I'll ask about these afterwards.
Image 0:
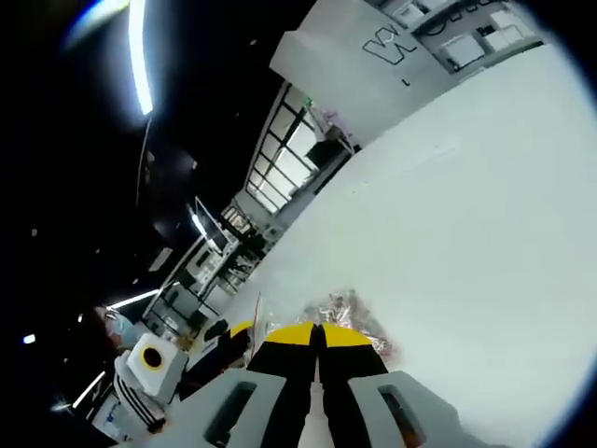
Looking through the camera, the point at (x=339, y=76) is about 2238 mm away.
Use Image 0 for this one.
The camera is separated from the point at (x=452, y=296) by 98 mm.
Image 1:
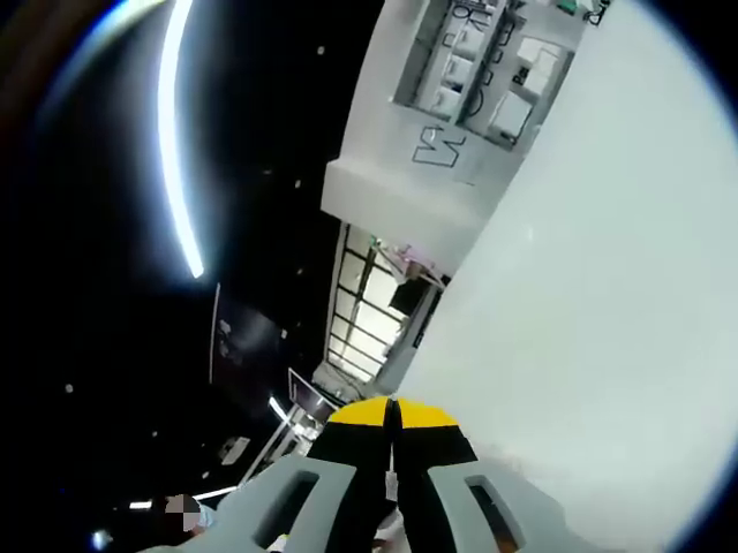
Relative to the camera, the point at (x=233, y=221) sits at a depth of 2312 mm.
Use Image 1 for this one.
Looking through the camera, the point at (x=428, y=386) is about 521 mm away.
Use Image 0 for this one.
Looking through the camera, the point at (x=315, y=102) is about 2751 mm away.
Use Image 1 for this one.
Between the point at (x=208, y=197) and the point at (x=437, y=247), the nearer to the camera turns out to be the point at (x=208, y=197).
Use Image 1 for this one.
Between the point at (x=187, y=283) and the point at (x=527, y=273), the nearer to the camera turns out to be the point at (x=527, y=273).
